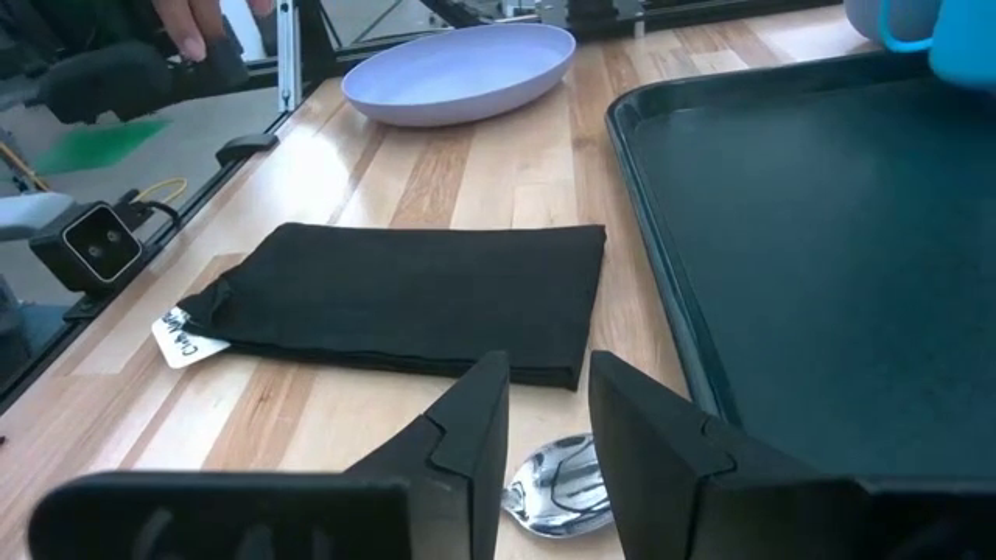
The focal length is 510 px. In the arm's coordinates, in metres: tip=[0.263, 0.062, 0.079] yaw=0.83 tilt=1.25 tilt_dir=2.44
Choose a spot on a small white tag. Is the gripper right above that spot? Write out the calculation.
Small white tag: at (181, 336)
Spot straight below the gripper: below the image
Offset right in the image: about -0.200 m
Offset up in the image: about 0.124 m
Image right, in the arm's axes = (cos(yaw), sin(yaw)) = (cos(0.83), sin(0.83)) = (0.675, 0.738)
Image up, in the arm's axes = (-sin(yaw), cos(yaw)) = (-0.738, 0.675)
Move = offset right * image right + offset up * image up = -0.200 * (0.675, 0.738) + 0.124 * (-0.738, 0.675) = (-0.227, -0.064) m
Target = tip + move = (0.263, 0.062) + (-0.227, -0.064) = (0.036, -0.002) m
Distance to move = sqrt((-0.227)^2 + (-0.064)^2) = 0.236 m
Lined up (within 0.02 m)? 0.236 >= 0.02, so no
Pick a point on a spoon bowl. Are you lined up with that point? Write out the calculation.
Spoon bowl: at (554, 479)
Spot straight below the gripper: below the image
Offset right in the image: about -0.002 m
Offset up in the image: about 0.030 m
Image right, in the arm's axes = (cos(yaw), sin(yaw)) = (cos(0.83), sin(0.83)) = (0.675, 0.738)
Image up, in the arm's axes = (-sin(yaw), cos(yaw)) = (-0.738, 0.675)
Move = offset right * image right + offset up * image up = -0.002 * (0.675, 0.738) + 0.030 * (-0.738, 0.675) = (-0.023, 0.019) m
Target = tip + move = (0.263, 0.062) + (-0.023, 0.019) = (0.240, 0.081) m
Distance to move = sqrt((-0.023)^2 + 0.019^2) = 0.030 m
Lined up (within 0.02 m)? 0.030 >= 0.02, so no
